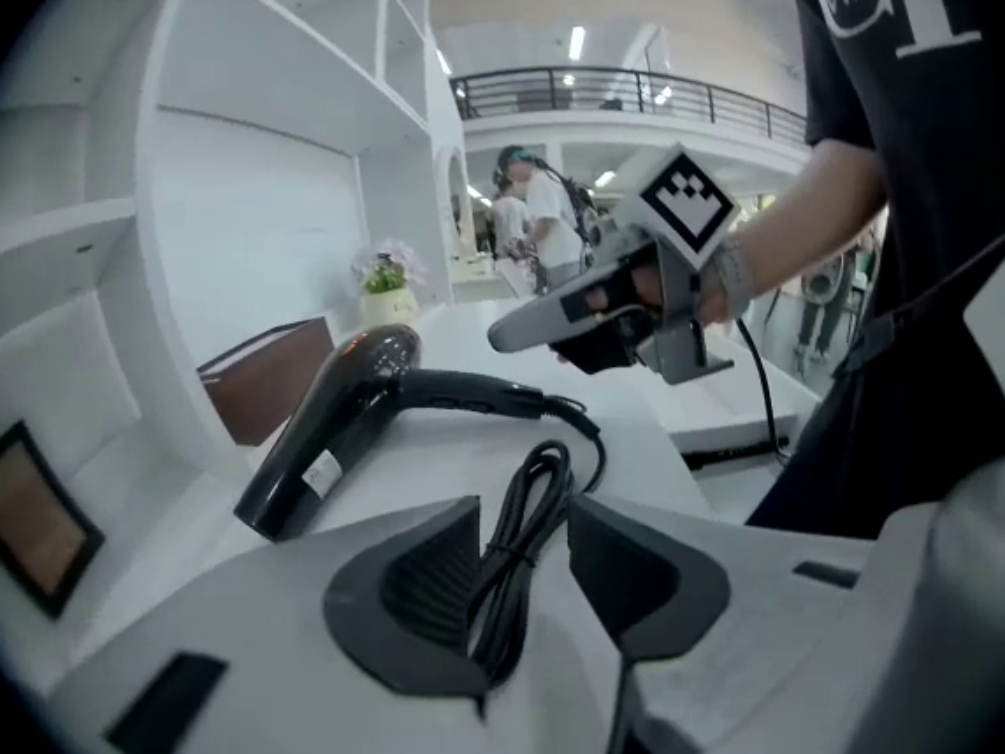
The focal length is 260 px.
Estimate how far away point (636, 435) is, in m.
0.224
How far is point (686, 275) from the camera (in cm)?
14.3
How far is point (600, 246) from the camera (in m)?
0.196
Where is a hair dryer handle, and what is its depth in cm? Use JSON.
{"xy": [459, 391], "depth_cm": 22.6}
